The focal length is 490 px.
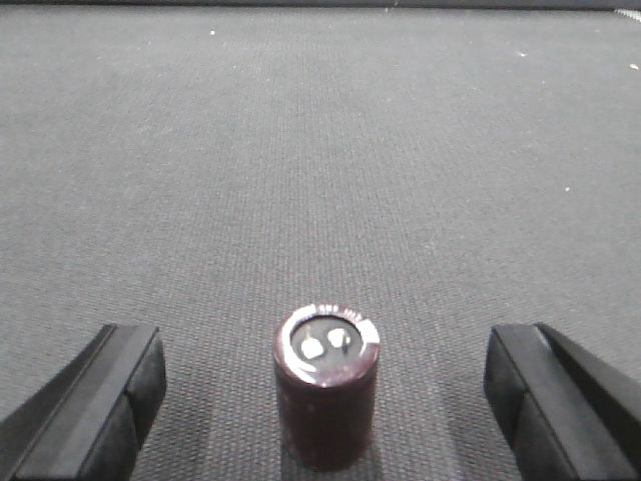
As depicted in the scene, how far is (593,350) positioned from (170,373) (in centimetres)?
15.6

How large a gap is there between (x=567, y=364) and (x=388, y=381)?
89mm

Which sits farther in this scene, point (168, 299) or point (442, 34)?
point (442, 34)

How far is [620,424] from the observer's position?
0.232ft

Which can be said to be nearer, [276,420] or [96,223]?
[276,420]

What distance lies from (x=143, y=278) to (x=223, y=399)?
77 mm

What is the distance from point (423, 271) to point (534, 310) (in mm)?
48

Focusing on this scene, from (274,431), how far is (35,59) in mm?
406

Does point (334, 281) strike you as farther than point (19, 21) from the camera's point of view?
No

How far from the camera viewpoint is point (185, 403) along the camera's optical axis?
0.530 feet

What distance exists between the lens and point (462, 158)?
1.017 feet

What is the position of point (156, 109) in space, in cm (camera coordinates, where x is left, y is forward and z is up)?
(11.5, 35.5, 8.1)

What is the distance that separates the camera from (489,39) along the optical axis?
1.688ft

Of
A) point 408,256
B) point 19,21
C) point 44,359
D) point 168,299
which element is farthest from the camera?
point 19,21

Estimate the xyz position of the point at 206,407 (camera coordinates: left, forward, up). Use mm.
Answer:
(36, 161, -60)

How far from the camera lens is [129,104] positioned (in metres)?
0.360

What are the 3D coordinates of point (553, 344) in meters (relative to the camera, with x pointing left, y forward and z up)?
(-0.045, 0.095, -0.023)

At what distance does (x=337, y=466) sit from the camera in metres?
0.142

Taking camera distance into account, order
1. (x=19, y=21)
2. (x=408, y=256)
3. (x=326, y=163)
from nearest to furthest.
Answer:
(x=408, y=256)
(x=326, y=163)
(x=19, y=21)

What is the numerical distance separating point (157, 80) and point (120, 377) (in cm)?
35.3

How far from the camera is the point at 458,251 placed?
9.26 inches

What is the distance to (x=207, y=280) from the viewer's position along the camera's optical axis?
0.703ft

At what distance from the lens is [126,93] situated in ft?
1.235
